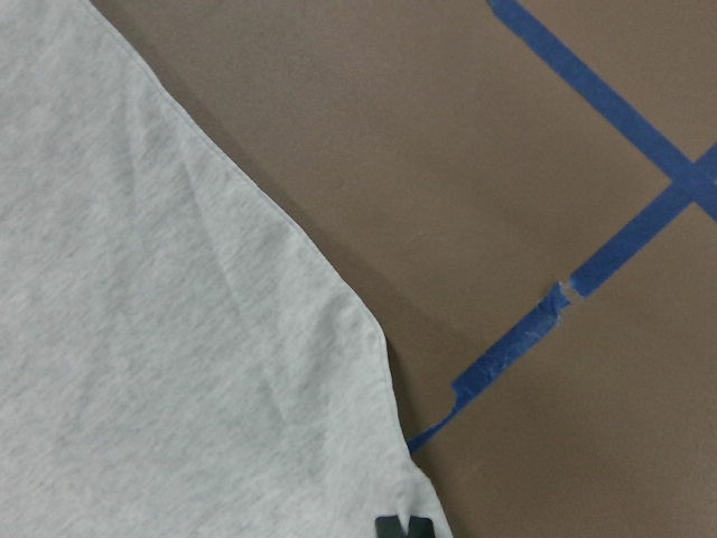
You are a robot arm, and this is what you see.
| real distance pixel column 404, row 362 to pixel column 372, row 225 | 5.6 cm |
| range to pixel column 404, row 362 | 20.3 cm |
| pixel column 260, row 135 range from camera | 22.1 cm |
| closer: pixel column 674, row 436 or pixel column 295, row 73 | pixel column 674, row 436 |
| estimated depth of pixel column 682, row 367 | 18.8 cm |
| pixel column 260, row 135 to pixel column 674, row 436 dist | 19.9 cm |
